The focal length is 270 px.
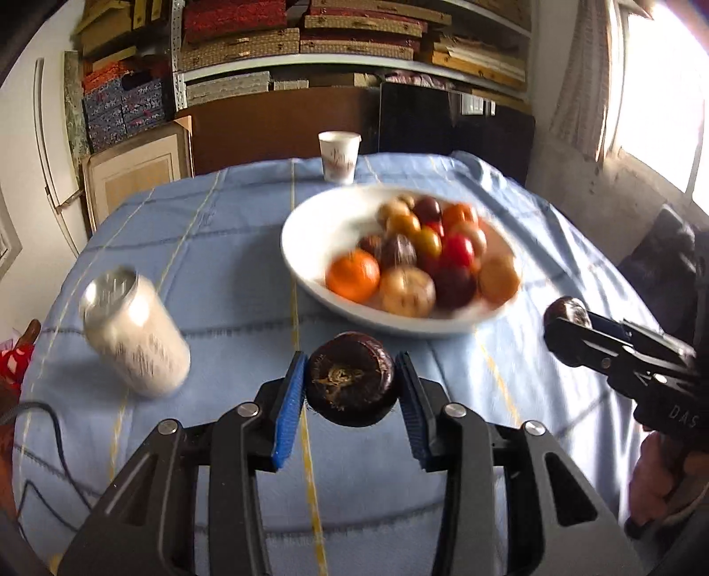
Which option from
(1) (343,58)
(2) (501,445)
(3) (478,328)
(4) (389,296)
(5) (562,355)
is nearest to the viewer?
(2) (501,445)

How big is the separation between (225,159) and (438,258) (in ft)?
3.895

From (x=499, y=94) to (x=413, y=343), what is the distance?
1656 mm

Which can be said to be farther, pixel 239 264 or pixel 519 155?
pixel 519 155

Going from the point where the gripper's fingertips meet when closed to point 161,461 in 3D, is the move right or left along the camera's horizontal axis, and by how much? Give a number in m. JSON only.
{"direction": "left", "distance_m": 0.051}

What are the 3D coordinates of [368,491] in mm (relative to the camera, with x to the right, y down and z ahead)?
(11, 123, 135)

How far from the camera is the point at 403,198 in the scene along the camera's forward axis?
13.49 inches

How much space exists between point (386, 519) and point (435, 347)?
141 millimetres

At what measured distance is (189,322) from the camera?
223mm

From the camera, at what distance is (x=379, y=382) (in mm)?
105

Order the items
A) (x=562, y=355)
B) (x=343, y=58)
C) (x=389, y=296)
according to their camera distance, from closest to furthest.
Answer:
(x=562, y=355) → (x=389, y=296) → (x=343, y=58)

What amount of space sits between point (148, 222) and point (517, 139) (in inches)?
66.74

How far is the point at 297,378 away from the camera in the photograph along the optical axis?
0.331ft

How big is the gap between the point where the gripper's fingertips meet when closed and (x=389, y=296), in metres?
0.090

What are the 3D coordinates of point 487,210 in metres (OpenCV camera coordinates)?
(0.240, -0.144, 0.421)

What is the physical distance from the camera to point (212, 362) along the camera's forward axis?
0.196m

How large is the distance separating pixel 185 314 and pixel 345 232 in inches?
7.99

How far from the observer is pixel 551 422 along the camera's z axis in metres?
0.160

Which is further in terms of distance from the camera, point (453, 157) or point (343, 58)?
point (343, 58)

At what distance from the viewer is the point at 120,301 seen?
12.1cm

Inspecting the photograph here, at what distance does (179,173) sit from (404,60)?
117.7cm

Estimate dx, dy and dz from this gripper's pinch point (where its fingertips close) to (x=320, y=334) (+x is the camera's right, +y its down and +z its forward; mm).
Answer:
(-25, 0, 92)

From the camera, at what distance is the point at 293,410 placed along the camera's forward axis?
88 mm

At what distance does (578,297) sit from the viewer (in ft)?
0.839

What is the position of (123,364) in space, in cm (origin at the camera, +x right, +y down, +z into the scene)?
(-14.7, 4.7, 12.6)

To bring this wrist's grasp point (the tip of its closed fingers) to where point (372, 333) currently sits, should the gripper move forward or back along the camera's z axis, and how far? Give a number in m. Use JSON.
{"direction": "forward", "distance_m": 0.094}

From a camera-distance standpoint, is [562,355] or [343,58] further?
[343,58]
